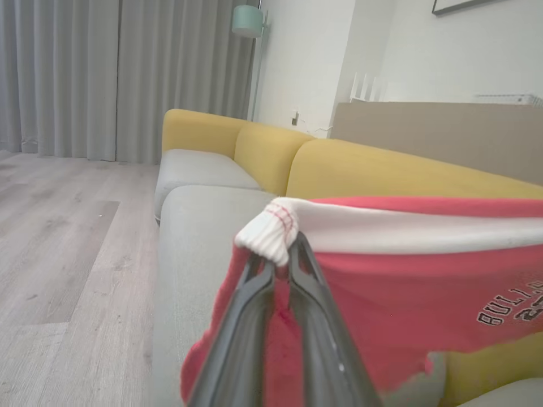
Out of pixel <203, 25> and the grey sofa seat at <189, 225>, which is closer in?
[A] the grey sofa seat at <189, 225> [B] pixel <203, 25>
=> A
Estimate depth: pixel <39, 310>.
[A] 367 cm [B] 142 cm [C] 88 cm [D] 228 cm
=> C
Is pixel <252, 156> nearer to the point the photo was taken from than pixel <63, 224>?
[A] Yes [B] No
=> B
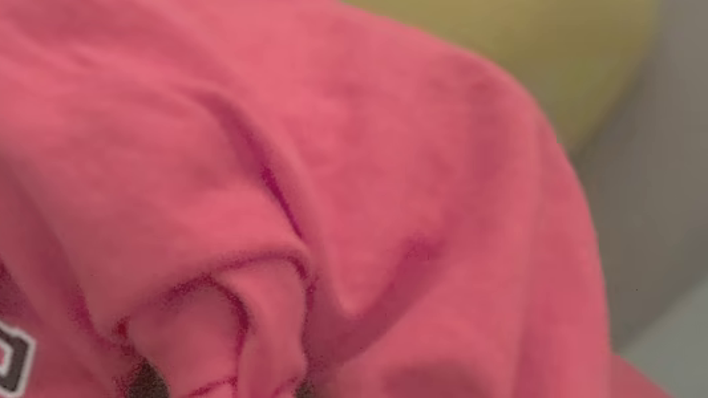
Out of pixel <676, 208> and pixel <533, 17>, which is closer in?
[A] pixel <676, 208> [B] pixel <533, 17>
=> B
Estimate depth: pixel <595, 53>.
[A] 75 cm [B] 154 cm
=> A
